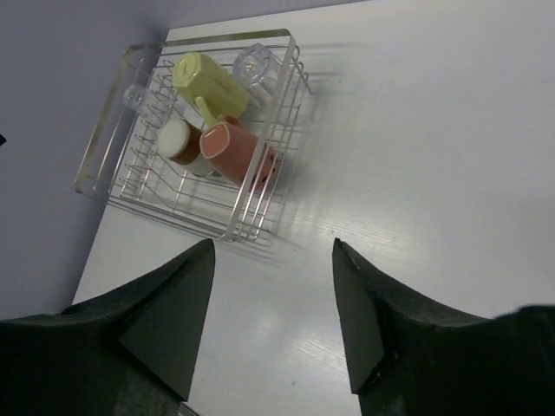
* **the pink mug near (228, 146) distance along gripper axis:** 260mm.
* **sideways move to the pink mug near (228, 146):** Left by 69mm.
